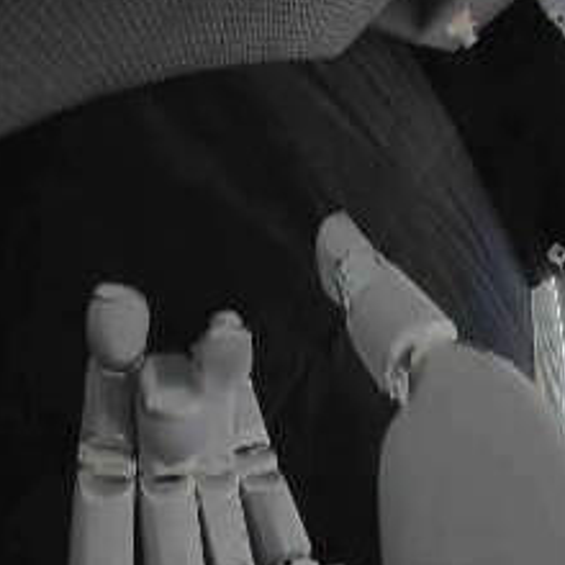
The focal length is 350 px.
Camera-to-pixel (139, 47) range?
11.9 in
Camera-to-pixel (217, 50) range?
16.2 in
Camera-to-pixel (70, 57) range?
9.5 in
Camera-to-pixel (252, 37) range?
17.6 in
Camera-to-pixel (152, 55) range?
12.9 in
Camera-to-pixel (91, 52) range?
10.1 in
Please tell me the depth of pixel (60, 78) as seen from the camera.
9.8 in
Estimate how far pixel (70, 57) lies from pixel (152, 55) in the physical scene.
4.0 in
